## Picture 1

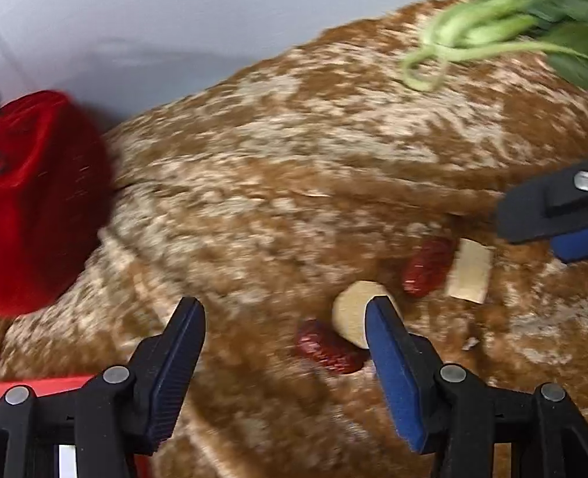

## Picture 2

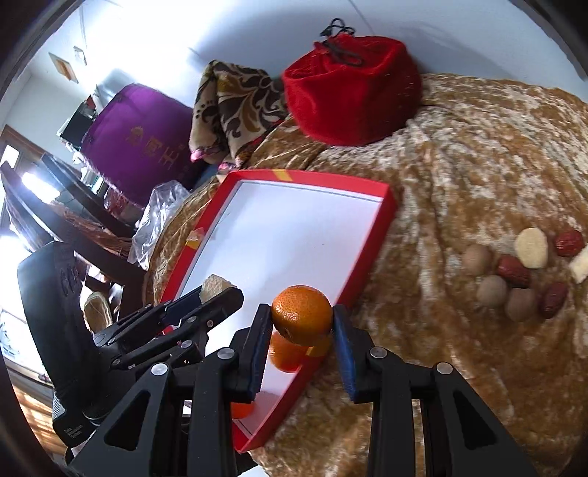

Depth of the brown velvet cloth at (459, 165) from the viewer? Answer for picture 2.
14.5 cm
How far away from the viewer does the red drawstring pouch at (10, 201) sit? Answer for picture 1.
15.1 cm
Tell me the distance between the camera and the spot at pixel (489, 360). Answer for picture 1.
13.5 cm
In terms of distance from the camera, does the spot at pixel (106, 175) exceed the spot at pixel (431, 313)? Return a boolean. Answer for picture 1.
True
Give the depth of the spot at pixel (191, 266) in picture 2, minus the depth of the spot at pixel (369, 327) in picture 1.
21.1 cm
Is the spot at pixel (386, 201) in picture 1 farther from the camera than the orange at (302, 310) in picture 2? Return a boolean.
True
